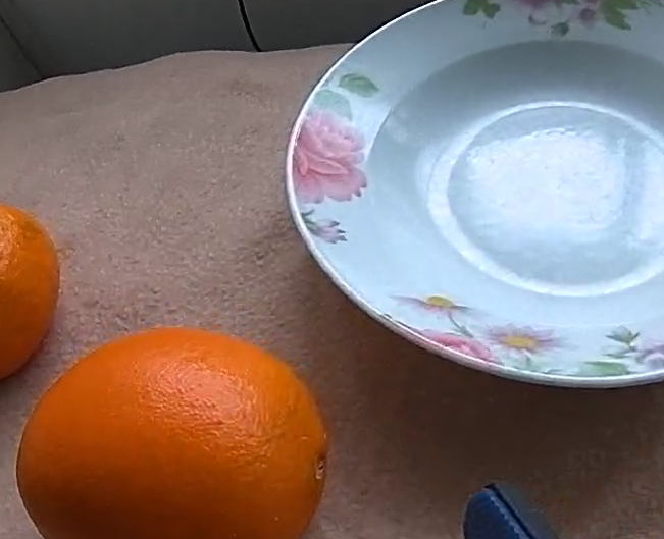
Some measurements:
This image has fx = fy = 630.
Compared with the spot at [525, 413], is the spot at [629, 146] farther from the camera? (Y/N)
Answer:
Y
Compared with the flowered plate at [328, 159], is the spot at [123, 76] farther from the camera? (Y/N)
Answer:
Y
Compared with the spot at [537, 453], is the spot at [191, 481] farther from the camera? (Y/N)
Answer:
N
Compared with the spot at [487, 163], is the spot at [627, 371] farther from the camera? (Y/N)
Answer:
N
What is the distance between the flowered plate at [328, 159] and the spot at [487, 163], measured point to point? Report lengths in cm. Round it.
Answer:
6
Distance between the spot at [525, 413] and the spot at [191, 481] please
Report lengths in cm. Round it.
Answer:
9
